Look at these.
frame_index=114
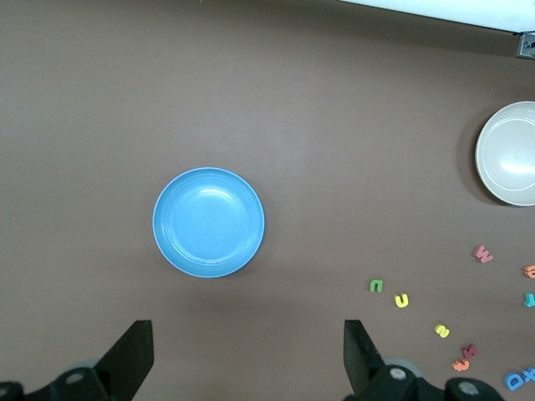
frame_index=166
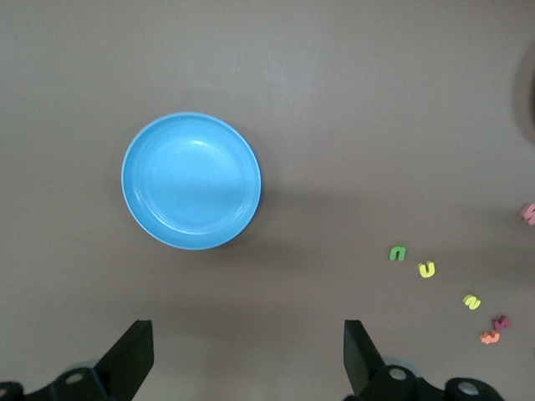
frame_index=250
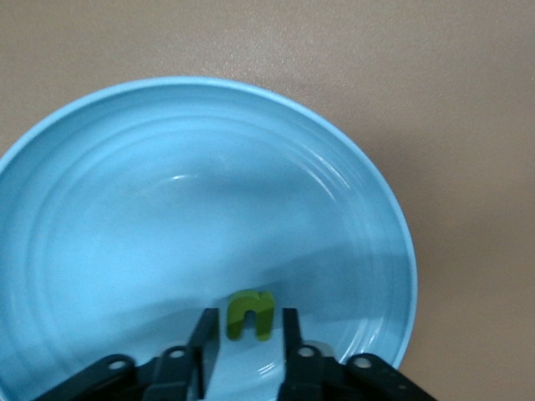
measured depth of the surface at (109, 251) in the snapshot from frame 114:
59.4 cm
